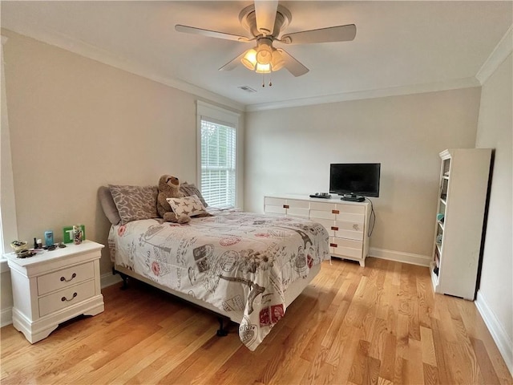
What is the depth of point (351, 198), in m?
3.617
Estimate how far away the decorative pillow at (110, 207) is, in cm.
259.4
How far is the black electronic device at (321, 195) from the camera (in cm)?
380.1
